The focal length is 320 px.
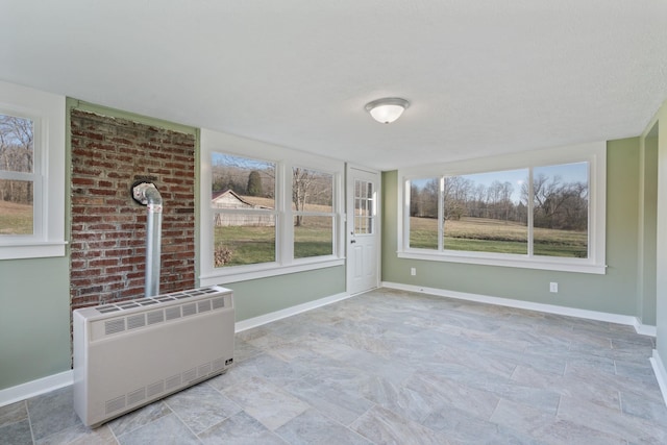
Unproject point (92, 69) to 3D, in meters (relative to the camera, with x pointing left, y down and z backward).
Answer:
(1.58, -1.00, -2.09)

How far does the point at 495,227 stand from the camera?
203 inches

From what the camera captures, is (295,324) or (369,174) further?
(369,174)

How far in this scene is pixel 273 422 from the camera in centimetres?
203

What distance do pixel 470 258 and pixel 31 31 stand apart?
17.2 ft

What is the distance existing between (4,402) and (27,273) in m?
0.89

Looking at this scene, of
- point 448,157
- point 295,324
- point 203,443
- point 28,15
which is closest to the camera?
point 28,15

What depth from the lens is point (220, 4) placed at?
4.80 feet

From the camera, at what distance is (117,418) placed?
6.79 feet

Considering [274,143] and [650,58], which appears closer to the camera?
[650,58]

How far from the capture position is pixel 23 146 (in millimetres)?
2389

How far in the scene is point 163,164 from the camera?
3090 millimetres

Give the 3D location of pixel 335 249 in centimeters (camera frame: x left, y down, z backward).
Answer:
(-3, 44, -515)

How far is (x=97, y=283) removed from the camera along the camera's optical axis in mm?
2682

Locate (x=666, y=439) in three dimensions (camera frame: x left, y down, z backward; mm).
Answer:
(-1937, 1261, -1853)

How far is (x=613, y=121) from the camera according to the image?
3129mm

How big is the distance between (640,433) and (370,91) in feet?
9.14

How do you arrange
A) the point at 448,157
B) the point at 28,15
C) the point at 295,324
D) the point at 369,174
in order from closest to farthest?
the point at 28,15
the point at 295,324
the point at 448,157
the point at 369,174

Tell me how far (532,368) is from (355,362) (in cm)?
152

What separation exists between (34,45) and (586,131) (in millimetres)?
4778

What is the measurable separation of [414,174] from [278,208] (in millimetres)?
2688

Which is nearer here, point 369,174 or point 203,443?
point 203,443

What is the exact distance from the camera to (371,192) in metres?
5.91
